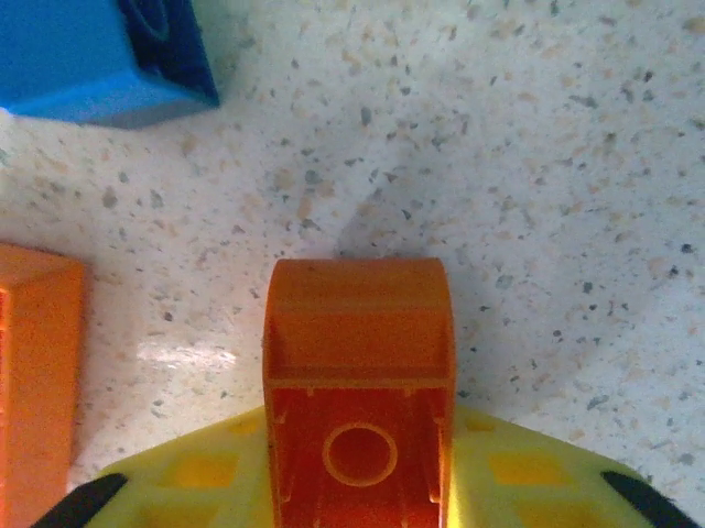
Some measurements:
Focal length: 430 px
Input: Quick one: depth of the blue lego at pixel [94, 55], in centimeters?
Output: 5.4 centimeters from the camera.
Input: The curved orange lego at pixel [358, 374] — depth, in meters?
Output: Its depth is about 0.071 meters.
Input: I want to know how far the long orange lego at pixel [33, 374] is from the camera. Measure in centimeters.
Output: Roughly 8.1 centimeters.
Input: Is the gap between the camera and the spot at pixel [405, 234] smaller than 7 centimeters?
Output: nope
